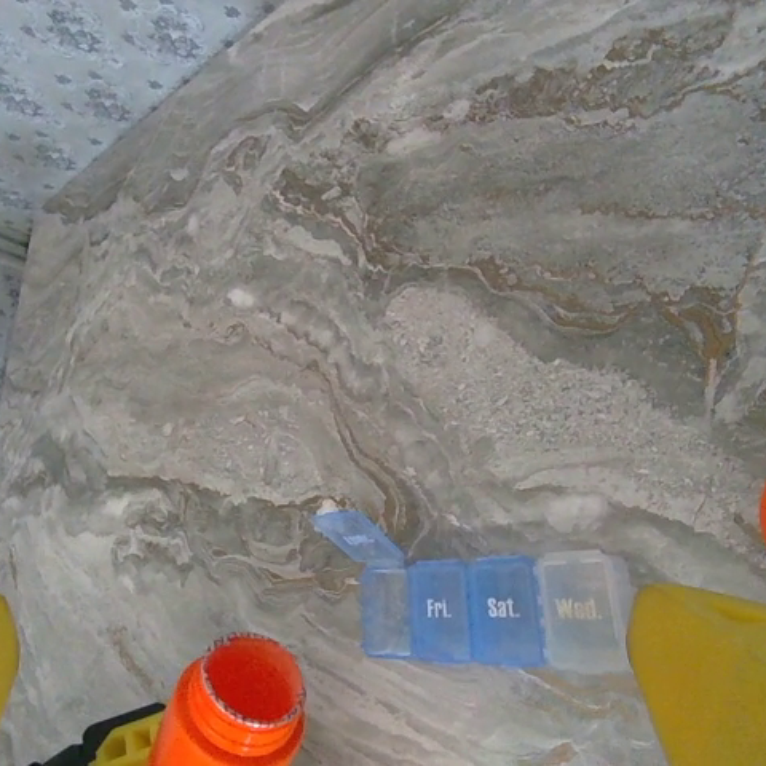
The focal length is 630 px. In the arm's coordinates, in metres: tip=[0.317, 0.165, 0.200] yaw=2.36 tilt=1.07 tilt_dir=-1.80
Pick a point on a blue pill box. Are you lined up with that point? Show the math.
Blue pill box: at (490, 607)
Where the gripper would land if lowered vertically: (690, 629)
Error right in the picture ≈ -0.062 m
Error up in the picture ≈ 0.010 m
Picture right, in the arm's axes = (cos(yaw), sin(yaw)) = (cos(2.36), sin(2.36)) = (-0.710, 0.704)
Picture up, in the arm's axes = (-sin(yaw), cos(yaw)) = (-0.704, -0.710)
Move = error right × picture right + error up × picture up = -0.062 × (-0.710, 0.704) + 0.010 × (-0.704, -0.710) = (0.037, -0.051) m
Goal = tip + move = (0.317, 0.165) + (0.037, -0.051) = (0.354, 0.114) m
Distance to move = √(0.037² + (-0.051)²) = 0.063 m
Lined up (within 0.02 m)? 0.063 ≥ 0.02, so no
